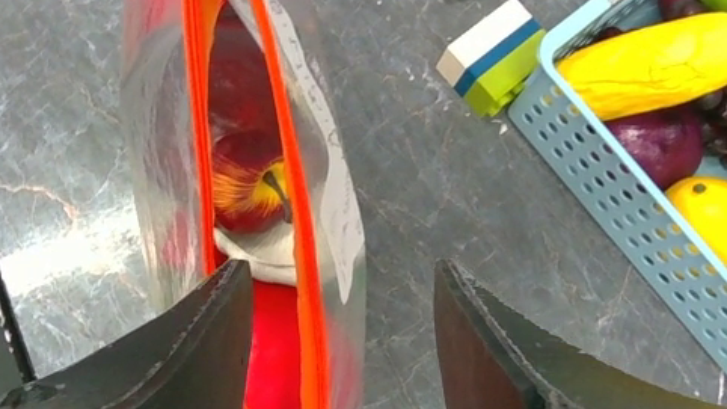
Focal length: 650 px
Query: If horizontal pixel positions are counted from the image's left edge, is the small block at column 489, row 58's value larger or smaller than the gripper's?
A. larger
B. smaller
Result: A
Query: In a sideways sweep starting at the far left edge of the camera view, does the gripper line up with the small block at column 489, row 58 after or before its current spot?
A. before
B. after
Result: B
